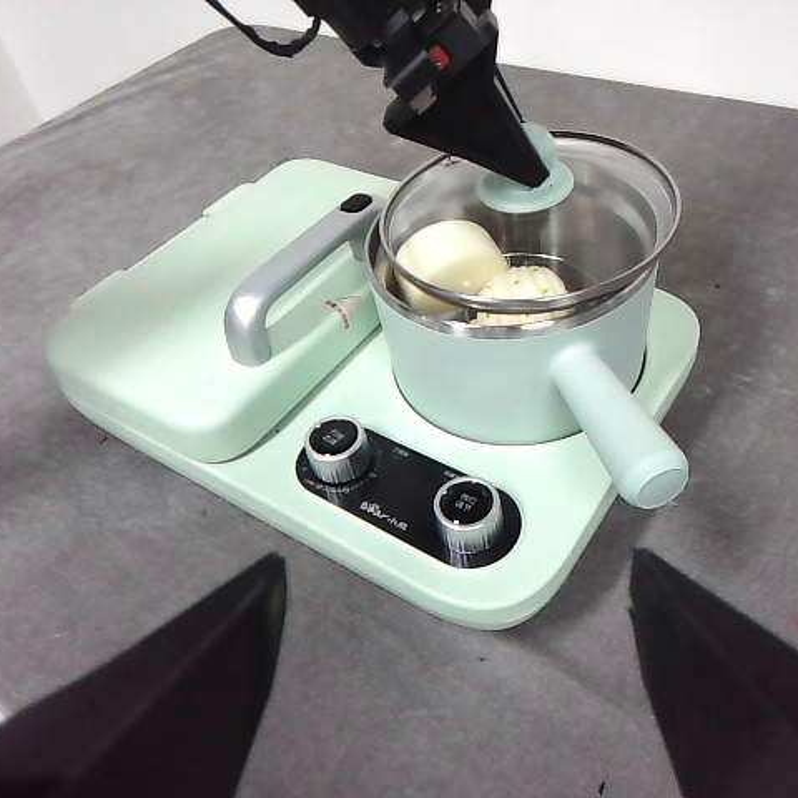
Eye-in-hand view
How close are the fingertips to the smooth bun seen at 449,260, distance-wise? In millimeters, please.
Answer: 310
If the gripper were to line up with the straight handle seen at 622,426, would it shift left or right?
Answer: right
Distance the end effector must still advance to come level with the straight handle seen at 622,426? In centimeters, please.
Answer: 19.4
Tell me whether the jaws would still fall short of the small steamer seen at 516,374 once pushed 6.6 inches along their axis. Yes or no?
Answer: yes
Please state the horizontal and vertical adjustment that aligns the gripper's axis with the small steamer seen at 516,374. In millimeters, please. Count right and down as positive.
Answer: 30, 51
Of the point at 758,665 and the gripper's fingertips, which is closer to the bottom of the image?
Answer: the point at 758,665
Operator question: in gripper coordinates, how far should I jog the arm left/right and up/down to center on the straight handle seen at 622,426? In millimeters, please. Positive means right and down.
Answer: 73, 58
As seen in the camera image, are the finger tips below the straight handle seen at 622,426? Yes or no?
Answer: yes
